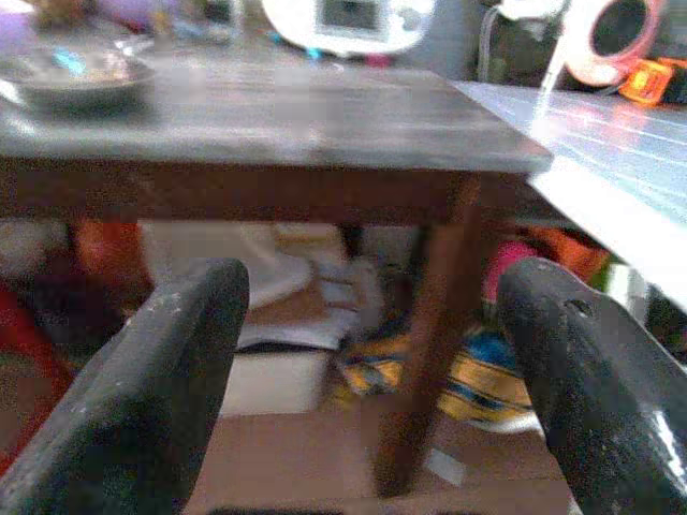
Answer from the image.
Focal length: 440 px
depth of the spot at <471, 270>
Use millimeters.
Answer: 493 mm
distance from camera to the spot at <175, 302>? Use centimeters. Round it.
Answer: 7 cm
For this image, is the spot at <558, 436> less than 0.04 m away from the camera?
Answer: No
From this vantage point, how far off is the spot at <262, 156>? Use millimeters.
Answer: 358 mm
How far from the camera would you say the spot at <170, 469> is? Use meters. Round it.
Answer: 0.06 m
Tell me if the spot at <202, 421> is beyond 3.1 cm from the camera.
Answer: Yes
